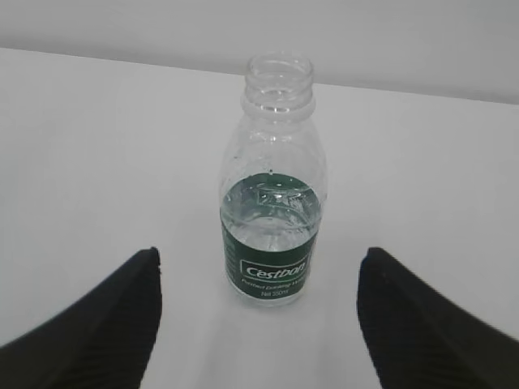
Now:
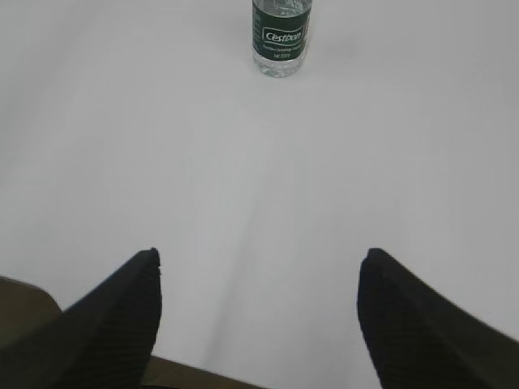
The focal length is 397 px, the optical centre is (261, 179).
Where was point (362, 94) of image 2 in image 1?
hidden
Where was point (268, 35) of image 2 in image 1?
[250, 270]
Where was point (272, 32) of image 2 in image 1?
[257, 267]
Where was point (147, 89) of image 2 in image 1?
hidden
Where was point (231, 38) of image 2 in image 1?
[195, 243]
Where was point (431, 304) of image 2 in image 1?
on the gripper
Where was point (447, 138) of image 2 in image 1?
out of view
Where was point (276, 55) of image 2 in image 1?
[264, 293]
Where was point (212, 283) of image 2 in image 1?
out of view
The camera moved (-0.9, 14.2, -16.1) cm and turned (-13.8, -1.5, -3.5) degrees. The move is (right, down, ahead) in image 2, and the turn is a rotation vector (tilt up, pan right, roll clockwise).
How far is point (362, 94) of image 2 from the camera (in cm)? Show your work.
In image 1: hidden, so can't triangulate
Depth by eye: about 44.2 cm
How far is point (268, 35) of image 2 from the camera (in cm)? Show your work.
In image 1: (250, 270)
Lens distortion: small
Without the rotation = (250, 270) rotated by (13.8, 1.5, 3.5) degrees = (258, 172)
Disparity in y = 172 - 35 = 137 px
Pixels from centre = 172 - 179 = -7 px
Depth = (focal length * move down - pixels from centre * move ahead) / disparity = (397 * 14.2 - (-7) * (-16.1)) / 137 = (5637.4 - 112.7) / 137 = 5524.7 / 137 = 40.3 cm
